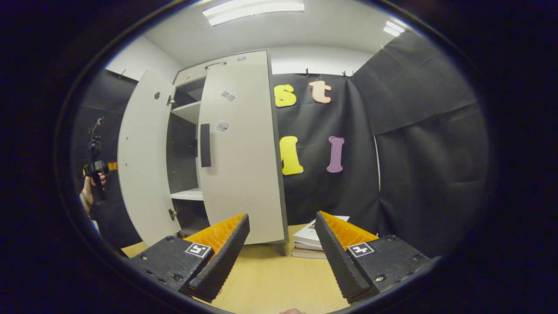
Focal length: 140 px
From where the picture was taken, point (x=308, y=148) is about 930 millimeters away.
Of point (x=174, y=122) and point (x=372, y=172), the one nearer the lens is point (x=174, y=122).
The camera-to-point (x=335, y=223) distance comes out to 112 millimeters.
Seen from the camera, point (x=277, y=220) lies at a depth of 443 millimeters.
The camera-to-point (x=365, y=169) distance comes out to 903 millimeters.
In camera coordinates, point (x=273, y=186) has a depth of 434 millimeters.
